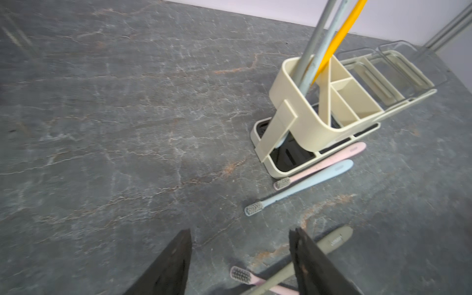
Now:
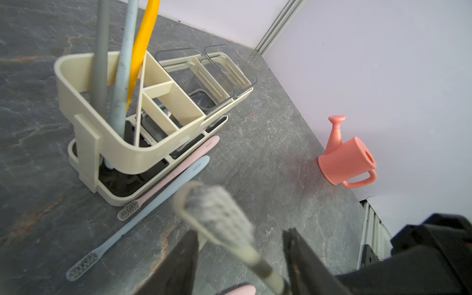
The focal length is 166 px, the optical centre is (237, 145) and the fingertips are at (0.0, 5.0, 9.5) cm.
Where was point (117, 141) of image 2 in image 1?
[316, 120]
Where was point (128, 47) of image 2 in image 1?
[323, 50]
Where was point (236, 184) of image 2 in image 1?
[381, 202]
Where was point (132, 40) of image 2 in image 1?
[328, 43]
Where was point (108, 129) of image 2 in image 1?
[311, 110]
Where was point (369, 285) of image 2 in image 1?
out of view
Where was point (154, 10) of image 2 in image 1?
[355, 15]
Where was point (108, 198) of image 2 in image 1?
[271, 169]
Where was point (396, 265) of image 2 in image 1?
out of view
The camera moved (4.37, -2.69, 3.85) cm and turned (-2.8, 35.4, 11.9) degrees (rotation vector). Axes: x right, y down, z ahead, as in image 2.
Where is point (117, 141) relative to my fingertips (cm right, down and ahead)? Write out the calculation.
Same point in image 1: (316, 120)
Lens distortion: small
Without the rotation = (316, 120) rotated by (2.8, -35.4, -11.9) degrees = (202, 109)
Shift in x = 202 - 117 = 85 px
Pixels from centre = 202 - 237 = -35 px
Depth = (focal length * move right - pixels from centre * move ahead) / shift = (166 * 4.37 - (-35) * 3.85) / 85 = (725.42 - (-134.75)) / 85 = 860.17 / 85 = 10.1 cm
Right of the camera = (x - centre x) * depth / focal length = (117 - 237) * 10.1 / 166 = -7.3 cm
Down from the camera = (y - centre y) * depth / focal length = (141 - 145) * 10.1 / 166 = -0.2 cm
From the fingertips = (right, down, depth) - fingertips = (-7.3, -0.2, 10.1) - (0.0, 5.0, 9.5) = (-7.3, -5.2, 0.6) cm
Would closing now pinch that exact spot? no
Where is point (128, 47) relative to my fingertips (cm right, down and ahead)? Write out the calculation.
Same point in image 1: (323, 50)
Lens distortion: small
Without the rotation = (323, 50) rotated by (2.8, -35.4, -11.9) degrees = (194, 42)
Shift in x = 194 - 128 = 66 px
Pixels from centre = 194 - 237 = -43 px
Depth = (focal length * move right - pixels from centre * move ahead) / shift = (166 * 4.37 - (-43) * 3.85) / 66 = (725.42 - (-165.55)) / 66 = 890.97 / 66 = 13.5 cm
Right of the camera: about -9.0 cm
Down from the camera: about -7.5 cm
From the fingertips = (right, down, depth) - fingertips = (-9.0, -7.5, 13.5) - (0.0, 5.0, 9.5) = (-9.0, -12.5, 4.0) cm
Would closing now pinch that exact spot? no
